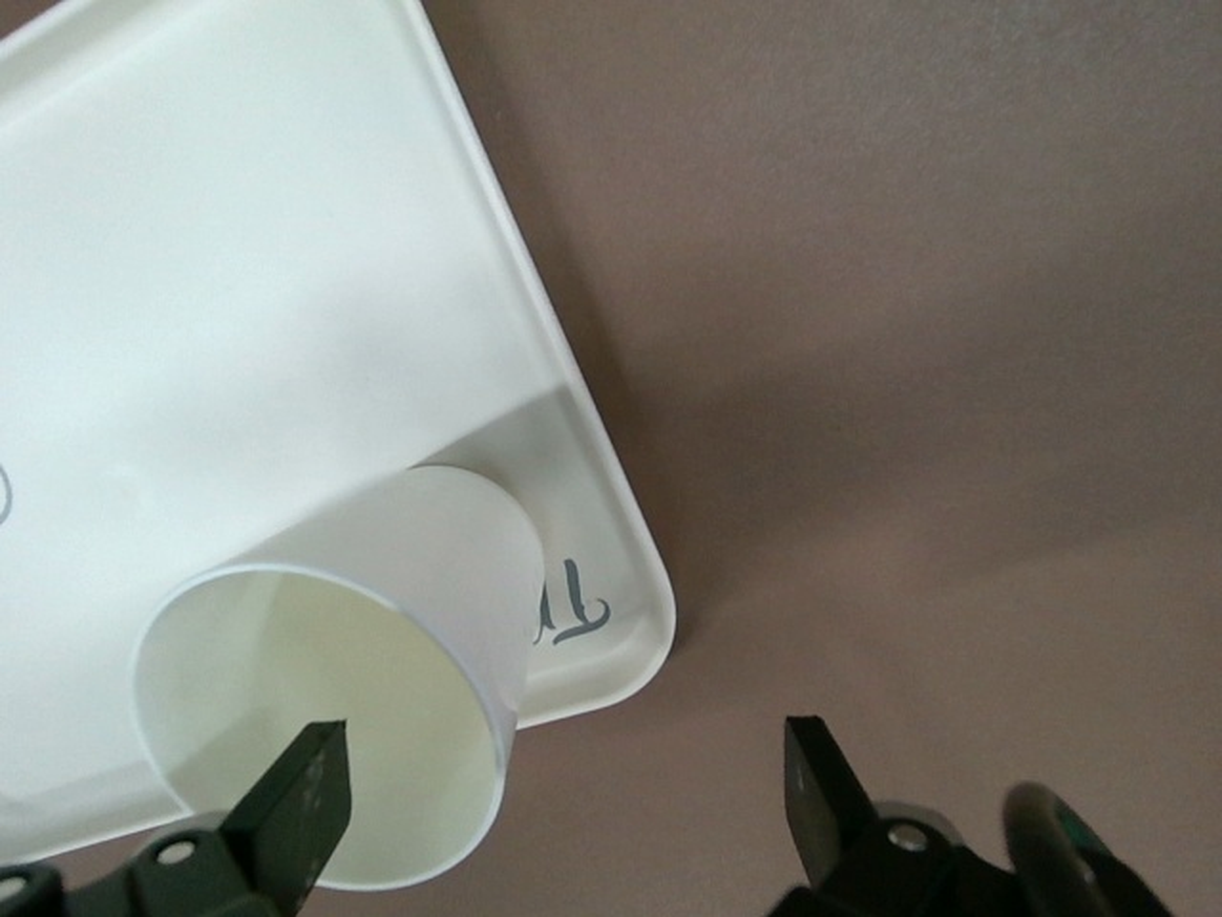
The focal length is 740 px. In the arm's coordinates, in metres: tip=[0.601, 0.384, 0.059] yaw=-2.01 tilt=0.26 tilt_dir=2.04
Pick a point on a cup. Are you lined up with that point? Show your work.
Cup: pixel (231, 667)
Where the gripper would land: (607, 605)
Offset right in the picture ≈ -0.073 m
Offset up in the picture ≈ 0.016 m, ignoring height (the point only appears below the landing spot because of the viewpoint)
Picture right, in the arm's axes = (cos(yaw), sin(yaw)) = (cos(-2.01), sin(-2.01)) = (-0.425, -0.905)
Picture up, in the arm's axes = (-sin(yaw), cos(yaw)) = (0.905, -0.425)
Move = offset right · picture right + offset up · picture up = -0.073 · (-0.425, -0.905) + 0.016 · (0.905, -0.425) = (0.046, 0.059) m
Target = tip + move = (0.601, 0.384) + (0.046, 0.059) = (0.647, 0.443) m
Length of the move = √(0.046² + 0.059²) = 0.075 m
Lined up (within 0.02 m)? 0.075 ≥ 0.02, so no
